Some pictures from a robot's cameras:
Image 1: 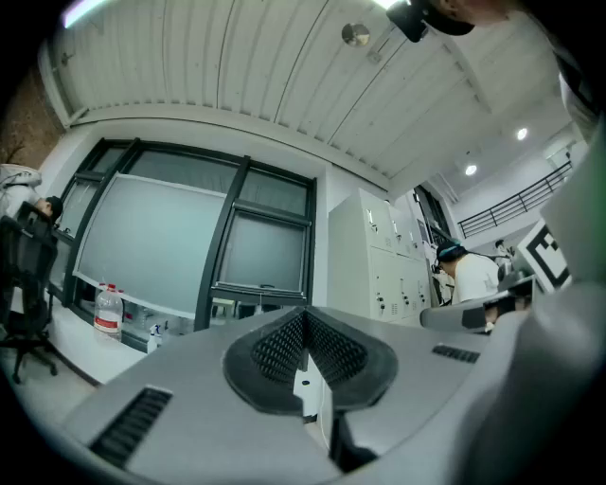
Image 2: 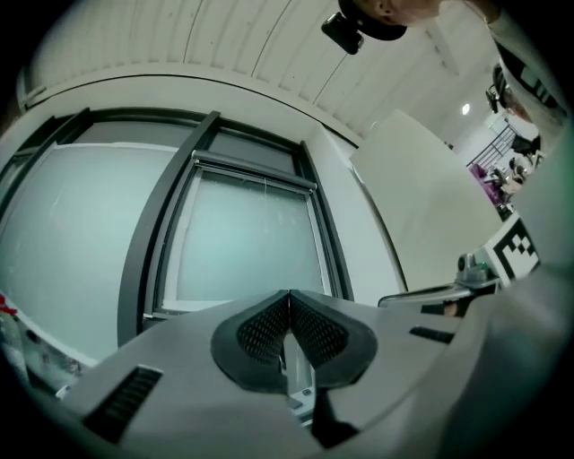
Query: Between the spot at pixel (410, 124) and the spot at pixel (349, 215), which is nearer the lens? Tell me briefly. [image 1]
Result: It looks like the spot at pixel (349, 215) is nearer.
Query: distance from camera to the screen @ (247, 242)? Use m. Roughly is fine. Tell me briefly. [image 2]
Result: Somewhere near 0.6 m.
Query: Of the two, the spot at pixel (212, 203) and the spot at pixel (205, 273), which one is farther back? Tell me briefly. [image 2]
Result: The spot at pixel (212, 203) is further.
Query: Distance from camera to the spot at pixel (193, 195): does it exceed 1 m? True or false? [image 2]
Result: false
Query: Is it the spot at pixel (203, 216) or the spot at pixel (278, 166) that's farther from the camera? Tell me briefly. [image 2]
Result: The spot at pixel (278, 166).
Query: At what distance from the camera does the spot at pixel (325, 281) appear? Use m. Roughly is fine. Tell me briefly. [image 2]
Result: Its depth is about 0.7 m.
